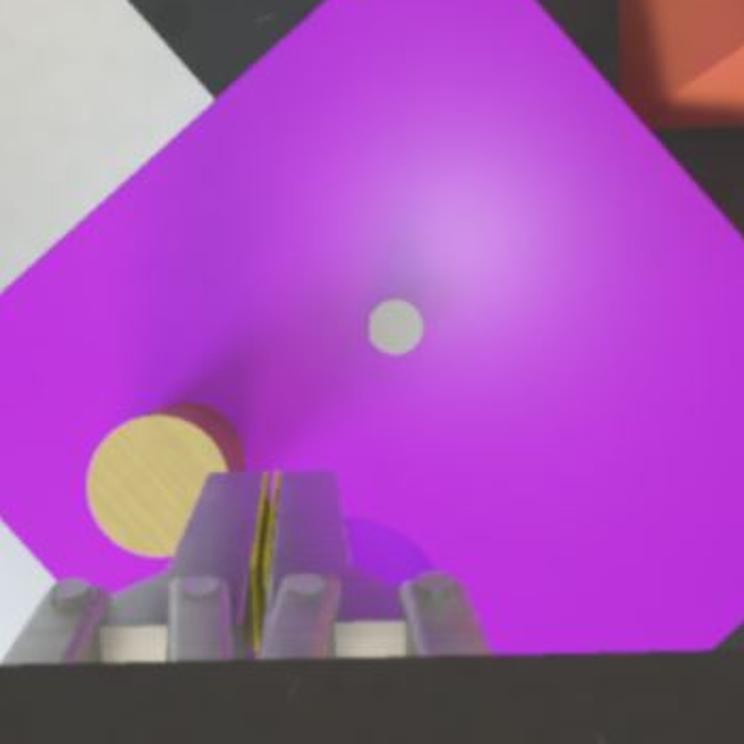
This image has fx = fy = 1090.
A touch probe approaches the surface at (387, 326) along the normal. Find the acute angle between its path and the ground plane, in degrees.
90
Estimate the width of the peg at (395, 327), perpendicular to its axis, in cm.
1.2
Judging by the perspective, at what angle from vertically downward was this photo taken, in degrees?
3
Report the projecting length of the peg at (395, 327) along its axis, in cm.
1.0
